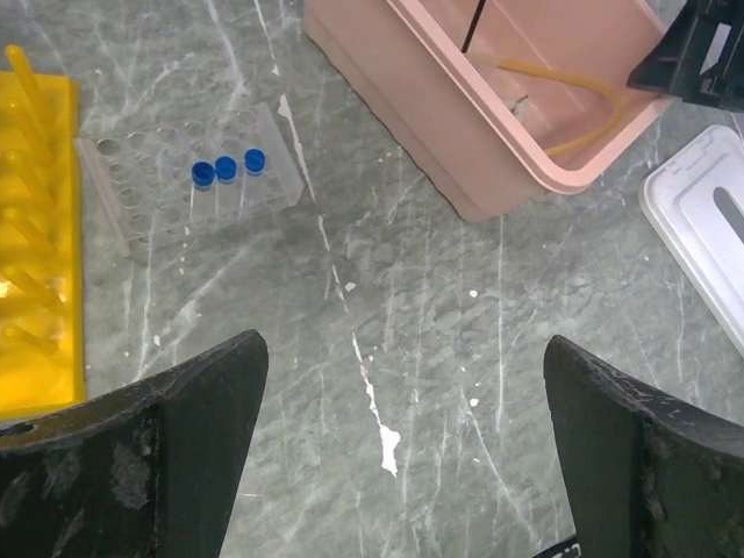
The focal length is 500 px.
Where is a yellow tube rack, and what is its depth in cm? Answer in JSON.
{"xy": [6, 167], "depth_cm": 32.5}
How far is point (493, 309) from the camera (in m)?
0.45
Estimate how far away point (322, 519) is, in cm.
35.6
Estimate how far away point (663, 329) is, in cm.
52.8
